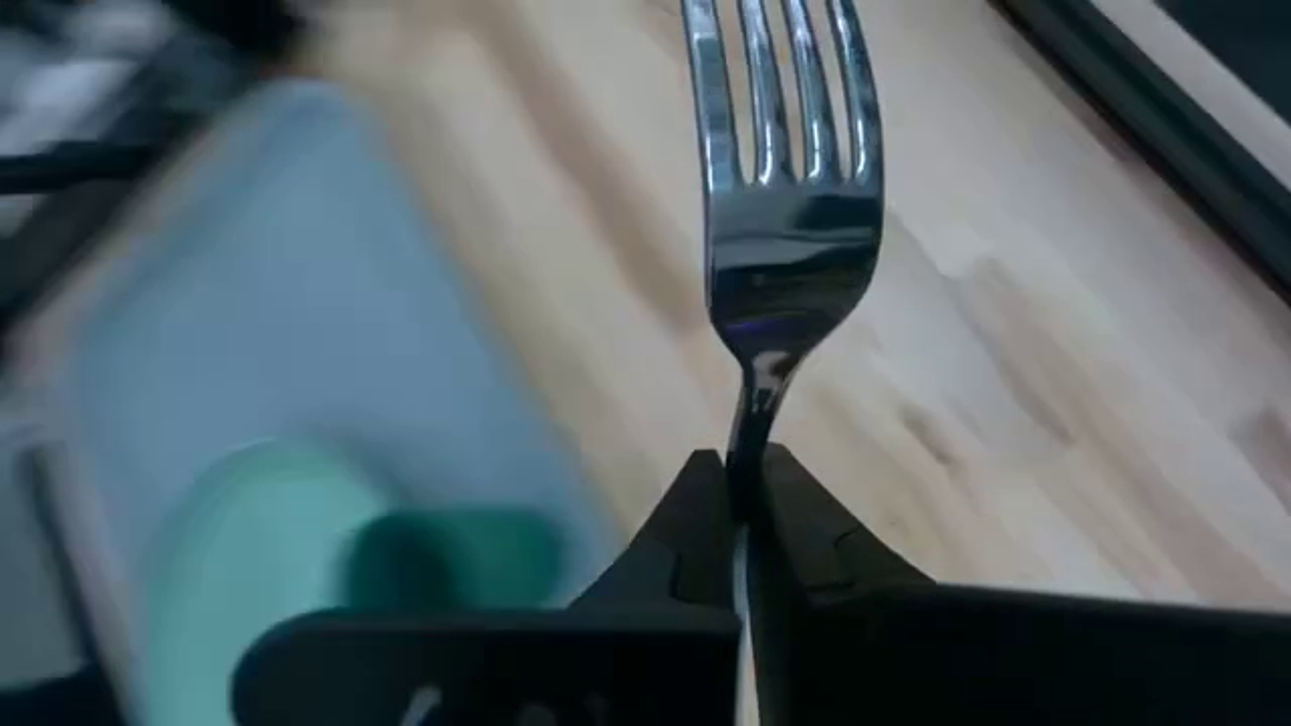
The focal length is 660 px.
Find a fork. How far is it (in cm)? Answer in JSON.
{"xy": [791, 222], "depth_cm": 8.8}
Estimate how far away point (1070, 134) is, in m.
0.302
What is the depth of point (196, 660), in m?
0.452
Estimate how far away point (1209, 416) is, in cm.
27.5
